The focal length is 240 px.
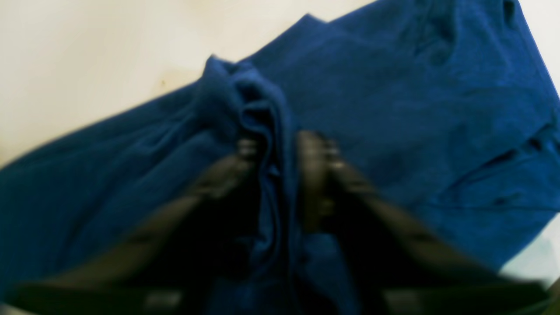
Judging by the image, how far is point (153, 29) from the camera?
0.147 metres

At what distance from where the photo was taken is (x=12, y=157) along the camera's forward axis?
131 mm

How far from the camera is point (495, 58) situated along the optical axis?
0.156 m

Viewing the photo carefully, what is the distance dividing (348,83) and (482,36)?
101mm

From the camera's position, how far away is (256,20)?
154mm

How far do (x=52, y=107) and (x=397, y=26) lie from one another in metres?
0.217

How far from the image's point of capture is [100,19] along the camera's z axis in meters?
0.145

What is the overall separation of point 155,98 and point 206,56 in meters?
0.040

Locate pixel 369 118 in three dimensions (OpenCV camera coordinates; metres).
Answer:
(0.050, -0.025, 0.142)

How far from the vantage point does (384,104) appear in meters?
0.145

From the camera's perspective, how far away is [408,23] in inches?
6.05

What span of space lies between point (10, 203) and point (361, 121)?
0.192 meters

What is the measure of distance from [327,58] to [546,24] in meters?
0.189

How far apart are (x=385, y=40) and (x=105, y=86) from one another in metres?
0.175

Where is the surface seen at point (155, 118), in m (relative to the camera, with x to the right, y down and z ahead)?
(-0.071, -0.023, 0.131)

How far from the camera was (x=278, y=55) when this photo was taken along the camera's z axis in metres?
0.143

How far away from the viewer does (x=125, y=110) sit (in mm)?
134

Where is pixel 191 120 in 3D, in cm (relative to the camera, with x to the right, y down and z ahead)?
(-5.0, -2.1, 12.8)
